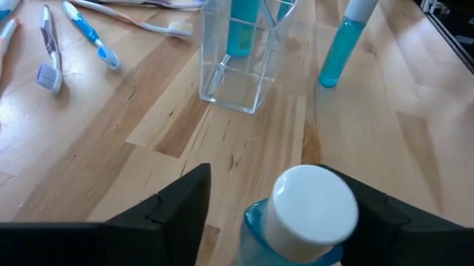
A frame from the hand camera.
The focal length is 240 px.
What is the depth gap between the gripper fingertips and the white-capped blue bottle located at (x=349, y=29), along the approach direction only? 17 centimeters in the pointing direction.
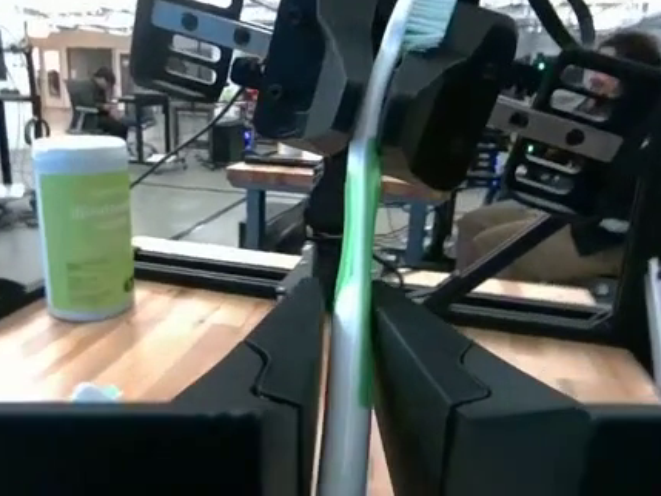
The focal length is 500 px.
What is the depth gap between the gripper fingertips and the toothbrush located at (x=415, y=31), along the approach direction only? 8 centimeters in the pointing direction.
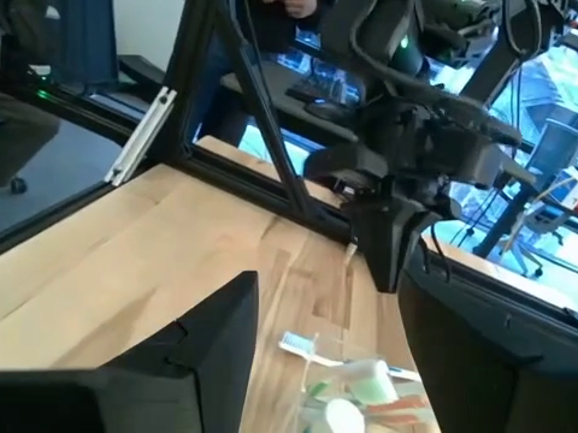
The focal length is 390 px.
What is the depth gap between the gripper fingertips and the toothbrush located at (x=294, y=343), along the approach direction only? 21 centimeters in the pointing direction.
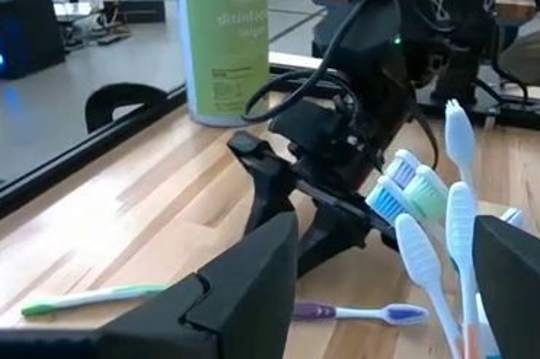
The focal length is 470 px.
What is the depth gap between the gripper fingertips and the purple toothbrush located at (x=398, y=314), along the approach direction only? 19 centimeters in the pointing direction.
